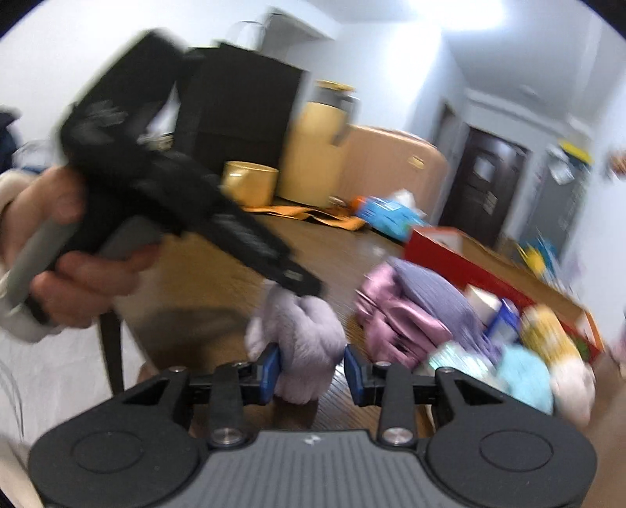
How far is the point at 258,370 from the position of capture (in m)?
0.100

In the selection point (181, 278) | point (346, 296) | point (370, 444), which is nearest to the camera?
point (370, 444)

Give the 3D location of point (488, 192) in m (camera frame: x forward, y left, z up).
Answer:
(3.978, -2.835, 1.472)

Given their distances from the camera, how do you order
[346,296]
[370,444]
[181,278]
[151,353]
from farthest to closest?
[346,296] → [181,278] → [151,353] → [370,444]

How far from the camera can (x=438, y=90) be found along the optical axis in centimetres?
270.1

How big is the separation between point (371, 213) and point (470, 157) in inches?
182.00

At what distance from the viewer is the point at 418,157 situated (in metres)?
0.643

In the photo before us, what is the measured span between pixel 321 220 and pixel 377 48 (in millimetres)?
3259

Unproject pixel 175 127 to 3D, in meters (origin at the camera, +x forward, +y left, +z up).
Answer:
(0.507, 0.296, 0.329)

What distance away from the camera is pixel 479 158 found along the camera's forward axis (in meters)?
3.923

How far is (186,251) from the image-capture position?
31.6 cm

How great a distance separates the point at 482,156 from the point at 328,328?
200.55 inches

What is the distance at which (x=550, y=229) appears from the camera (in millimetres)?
2235

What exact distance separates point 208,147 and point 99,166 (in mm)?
479

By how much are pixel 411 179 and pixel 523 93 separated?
3999mm

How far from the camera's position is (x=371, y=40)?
8.147 feet

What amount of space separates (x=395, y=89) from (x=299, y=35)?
186.8cm

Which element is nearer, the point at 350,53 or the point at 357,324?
the point at 357,324

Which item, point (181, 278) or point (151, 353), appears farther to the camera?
point (181, 278)

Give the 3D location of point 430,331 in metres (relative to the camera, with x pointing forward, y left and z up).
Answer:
(0.213, -0.090, -0.038)

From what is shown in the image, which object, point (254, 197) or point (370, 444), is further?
point (254, 197)

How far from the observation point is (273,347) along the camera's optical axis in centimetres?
13.7

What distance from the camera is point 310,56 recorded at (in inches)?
118.04
